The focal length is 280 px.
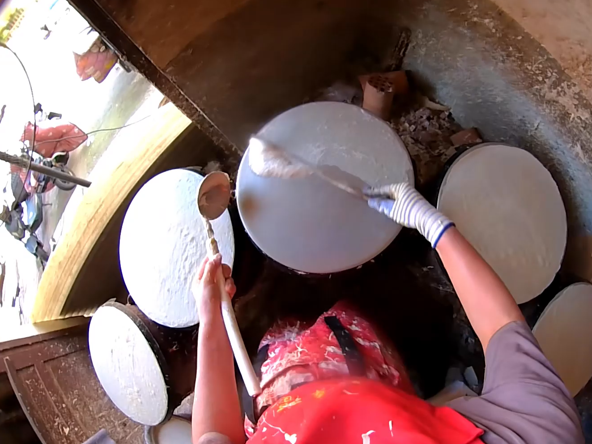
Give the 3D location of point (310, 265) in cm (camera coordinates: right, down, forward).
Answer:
(2.9, 8.6, 53.9)

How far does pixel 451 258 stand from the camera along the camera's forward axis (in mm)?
364

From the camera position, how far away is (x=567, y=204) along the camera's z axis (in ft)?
1.738

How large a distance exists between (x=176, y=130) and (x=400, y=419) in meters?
1.193

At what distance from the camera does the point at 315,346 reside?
1.545 ft

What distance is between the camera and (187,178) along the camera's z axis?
0.642 meters

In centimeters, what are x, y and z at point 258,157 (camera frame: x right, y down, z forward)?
(-8.3, -13.7, 57.8)

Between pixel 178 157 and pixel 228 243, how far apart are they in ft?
2.555

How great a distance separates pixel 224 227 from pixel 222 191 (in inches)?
3.09

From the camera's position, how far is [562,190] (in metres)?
0.525

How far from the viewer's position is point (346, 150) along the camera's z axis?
0.545 m

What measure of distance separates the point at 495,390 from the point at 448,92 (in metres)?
0.917

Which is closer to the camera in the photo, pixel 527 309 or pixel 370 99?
pixel 527 309

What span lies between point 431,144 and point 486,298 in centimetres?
68.3

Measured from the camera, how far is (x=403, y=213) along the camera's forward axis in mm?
430

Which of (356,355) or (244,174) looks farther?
(244,174)

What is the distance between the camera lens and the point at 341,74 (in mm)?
972

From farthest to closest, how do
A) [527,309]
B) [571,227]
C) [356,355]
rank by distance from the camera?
[571,227], [527,309], [356,355]

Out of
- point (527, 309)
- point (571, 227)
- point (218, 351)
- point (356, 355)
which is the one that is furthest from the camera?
point (571, 227)

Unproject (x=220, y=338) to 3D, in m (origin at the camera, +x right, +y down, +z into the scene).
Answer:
(-0.120, 0.169, 0.375)

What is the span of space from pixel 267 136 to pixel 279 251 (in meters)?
0.251

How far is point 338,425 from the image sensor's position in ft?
0.676

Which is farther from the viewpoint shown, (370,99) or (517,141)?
(370,99)
